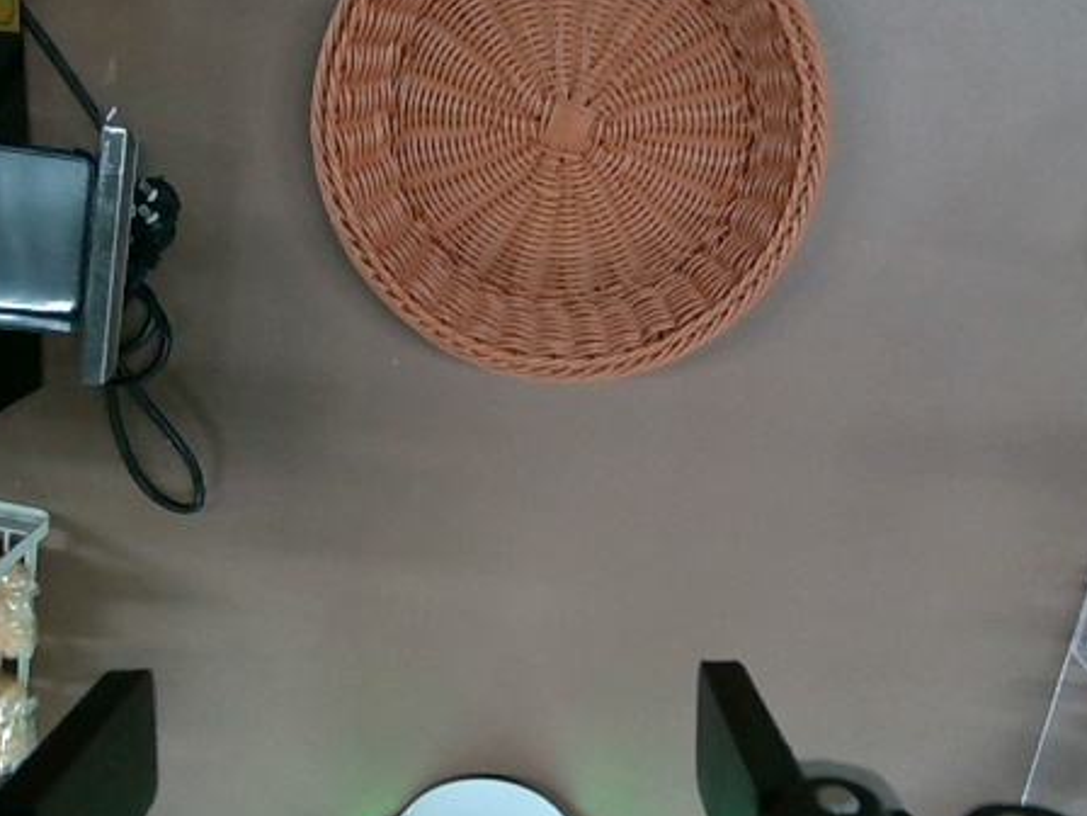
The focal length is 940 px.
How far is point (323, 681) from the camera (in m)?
0.691
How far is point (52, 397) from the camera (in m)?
0.644
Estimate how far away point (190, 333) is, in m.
0.630
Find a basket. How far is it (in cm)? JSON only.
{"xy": [573, 105], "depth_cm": 57.8}
